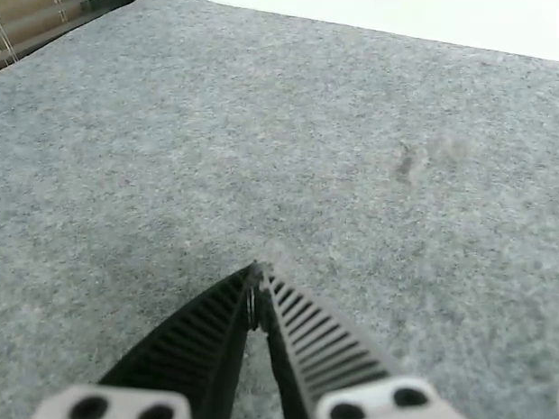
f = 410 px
Q1. the depth at the spot at pixel (x=275, y=402)? (in metres)
A1. 0.182 m

Q2. Give the depth of the spot at pixel (x=531, y=116) relative to the camera. (in metres)
A2. 0.316 m

Q3. Please compare the spot at pixel (x=536, y=61) and the spot at pixel (x=206, y=137) and say which is nearer to the camera.
A3. The spot at pixel (x=206, y=137)

